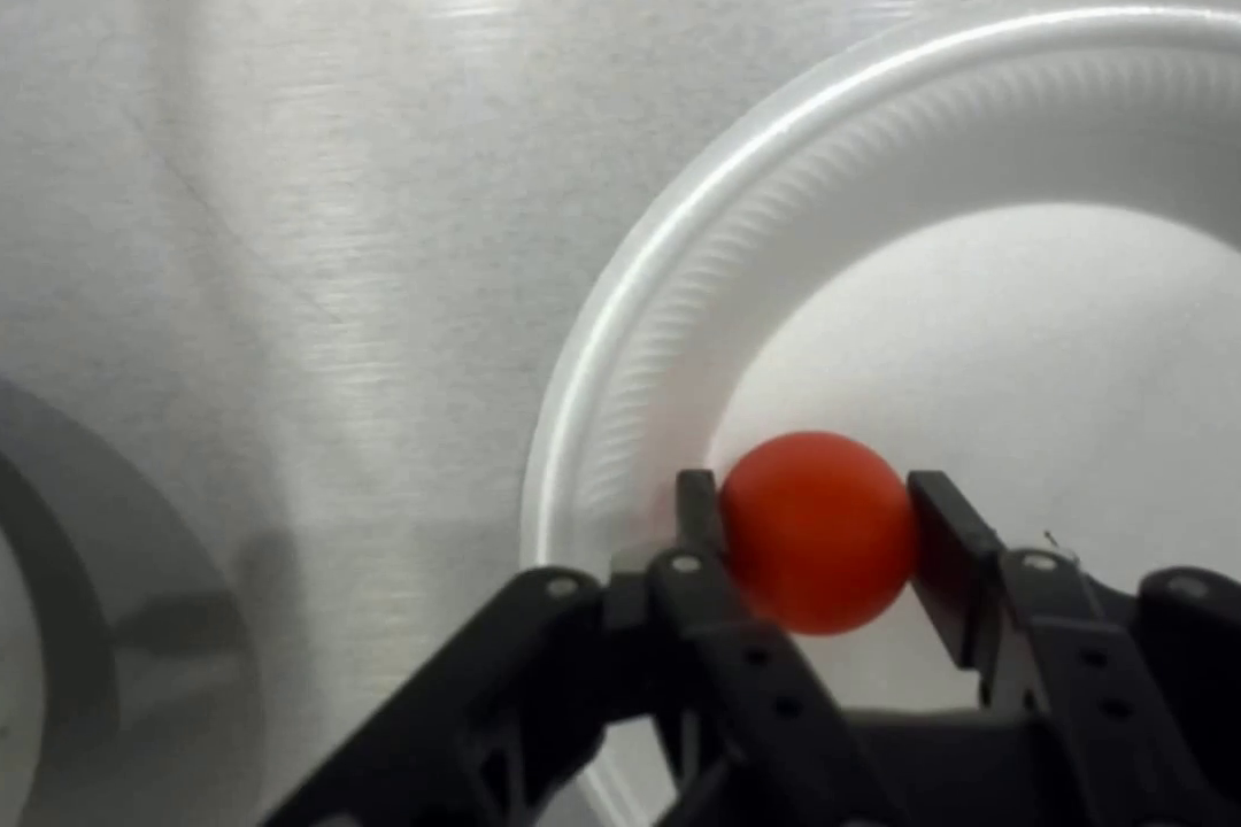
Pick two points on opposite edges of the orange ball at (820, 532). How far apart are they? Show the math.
Physical size: about 3.8 cm
Edge pixels: (805, 432), (836, 633)
Size in pixels = sqrt((836 - 805)^2 + (633 - 432)^2) = 203 px
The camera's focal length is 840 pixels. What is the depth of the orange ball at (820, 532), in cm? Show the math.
Distance = focal length * physical size / size in pixels = 840 * 3.8 / 203 = 15.7 cm
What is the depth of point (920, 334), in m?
0.18
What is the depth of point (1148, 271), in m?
0.18
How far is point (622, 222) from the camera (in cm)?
18.5
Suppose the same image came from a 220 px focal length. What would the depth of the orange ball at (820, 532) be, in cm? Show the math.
Distance = focal length * physical size / size in pixels = 220 * 3.8 / 203 = 4.1 cm
